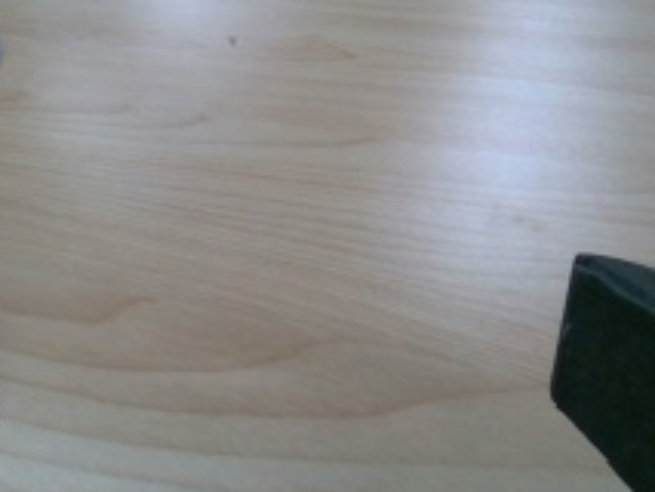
Prompt: Report the point-to-point distance between pixel (475,453) and pixel (468,29). In meters, please. Round it.
Response: They're about 0.22 meters apart.

Prompt: Pixel (56,453) to pixel (75,219), how far? In meters, please. Round it.
Response: About 0.09 meters.

Prompt: Is pixel (542,59) more than 0.73 meters from where the picture was taken?
Response: No.

